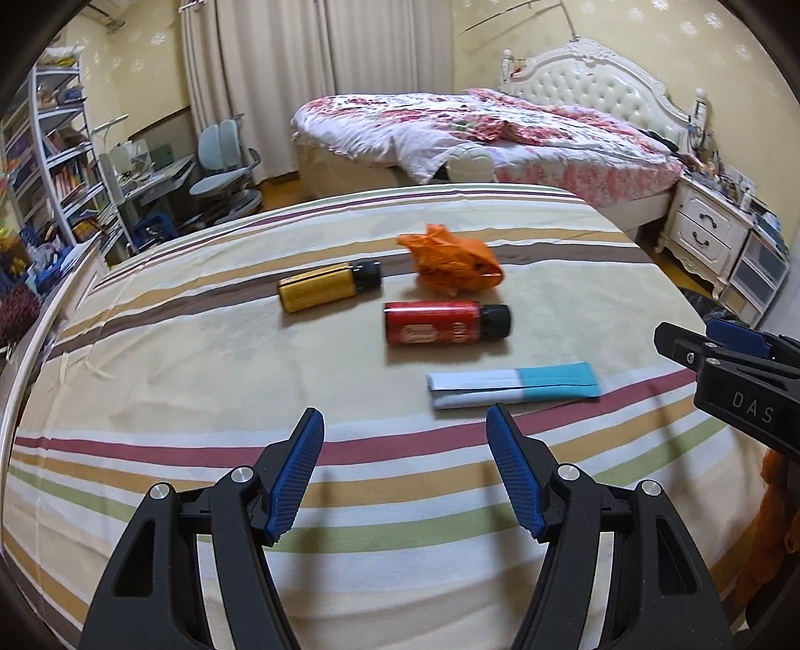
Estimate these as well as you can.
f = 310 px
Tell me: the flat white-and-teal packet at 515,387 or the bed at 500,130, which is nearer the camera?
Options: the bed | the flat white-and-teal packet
the flat white-and-teal packet

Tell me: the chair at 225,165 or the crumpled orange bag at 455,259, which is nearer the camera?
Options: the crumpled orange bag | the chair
the crumpled orange bag

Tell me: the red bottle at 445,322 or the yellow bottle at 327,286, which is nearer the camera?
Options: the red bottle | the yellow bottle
the red bottle

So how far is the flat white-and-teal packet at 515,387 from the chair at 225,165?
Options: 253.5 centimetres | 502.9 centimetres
253.5 centimetres

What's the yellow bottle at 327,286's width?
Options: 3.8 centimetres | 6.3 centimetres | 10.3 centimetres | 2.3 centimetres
2.3 centimetres

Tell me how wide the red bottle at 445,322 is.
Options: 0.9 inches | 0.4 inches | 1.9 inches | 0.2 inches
0.9 inches

